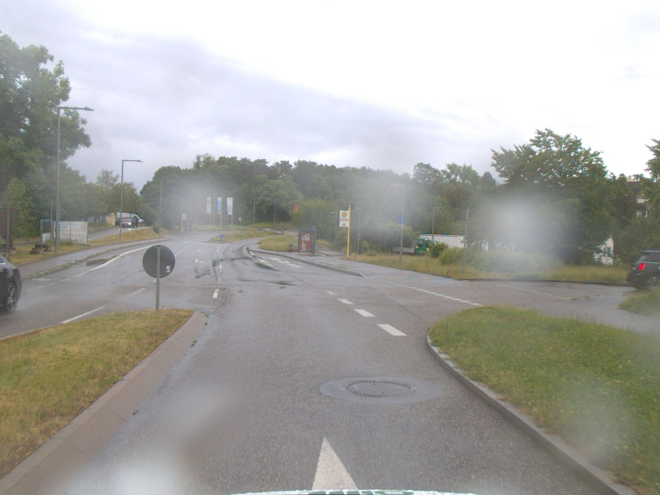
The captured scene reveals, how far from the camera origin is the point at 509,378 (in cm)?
679

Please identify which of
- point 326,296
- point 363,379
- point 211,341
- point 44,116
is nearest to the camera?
point 363,379

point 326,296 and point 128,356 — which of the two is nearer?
point 128,356

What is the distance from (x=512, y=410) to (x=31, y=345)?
6026 mm

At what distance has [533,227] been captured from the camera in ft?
105

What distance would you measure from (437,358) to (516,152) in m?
35.9

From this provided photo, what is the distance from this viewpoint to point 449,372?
26.2 ft

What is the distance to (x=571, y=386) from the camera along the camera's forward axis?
617 cm

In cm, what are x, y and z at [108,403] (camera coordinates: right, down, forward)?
(-195, 131, 587)

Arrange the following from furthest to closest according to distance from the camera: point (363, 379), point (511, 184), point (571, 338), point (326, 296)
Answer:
point (511, 184) → point (326, 296) → point (571, 338) → point (363, 379)

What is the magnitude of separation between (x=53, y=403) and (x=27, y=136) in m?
36.5

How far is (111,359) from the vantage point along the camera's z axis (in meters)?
7.61

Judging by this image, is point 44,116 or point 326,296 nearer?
point 326,296

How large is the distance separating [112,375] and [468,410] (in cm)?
369

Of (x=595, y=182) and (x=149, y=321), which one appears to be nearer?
(x=149, y=321)

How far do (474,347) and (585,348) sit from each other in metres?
1.37

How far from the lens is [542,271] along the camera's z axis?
93.9 feet

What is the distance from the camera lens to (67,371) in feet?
22.8

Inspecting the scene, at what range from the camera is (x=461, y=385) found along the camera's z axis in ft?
23.8

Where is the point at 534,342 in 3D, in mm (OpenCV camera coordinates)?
(2681, 1185, 8764)

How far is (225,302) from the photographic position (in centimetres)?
1708

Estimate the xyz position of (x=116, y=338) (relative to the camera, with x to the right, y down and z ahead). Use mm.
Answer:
(-3013, 1213, 9371)

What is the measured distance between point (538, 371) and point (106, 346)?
524 centimetres
